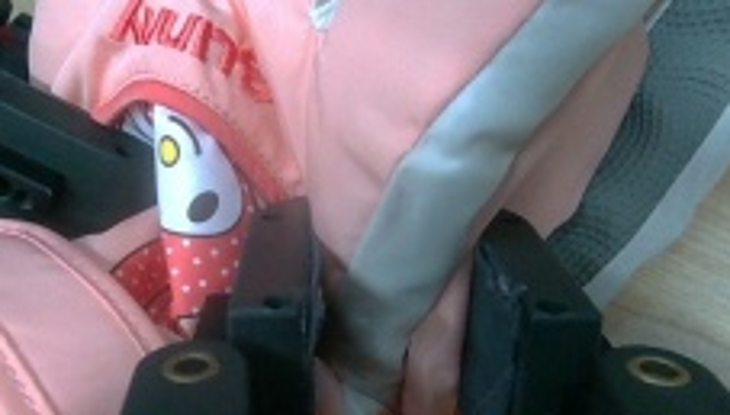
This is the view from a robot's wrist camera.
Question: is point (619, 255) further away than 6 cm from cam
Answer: yes

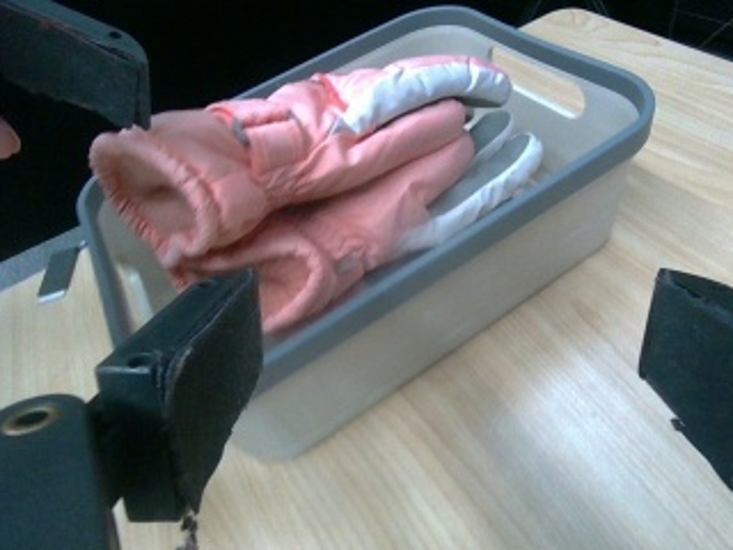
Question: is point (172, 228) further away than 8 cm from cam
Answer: yes

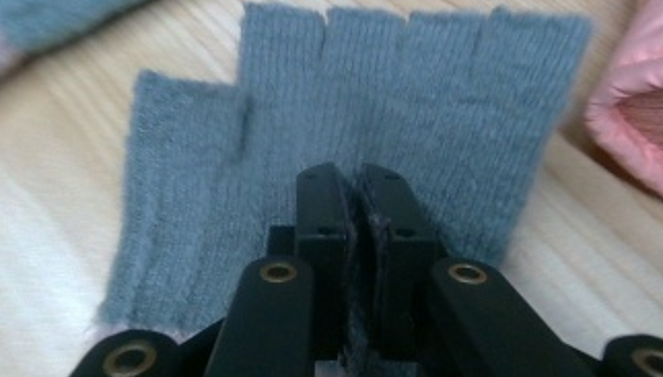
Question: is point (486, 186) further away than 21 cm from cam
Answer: no

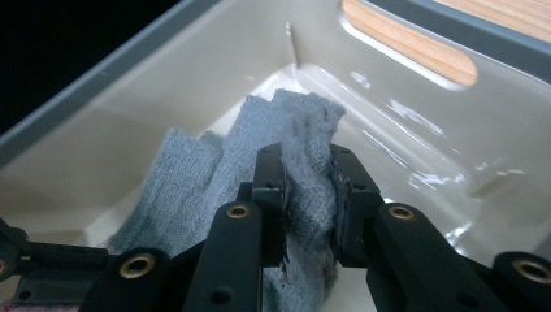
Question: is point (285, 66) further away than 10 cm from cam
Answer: yes

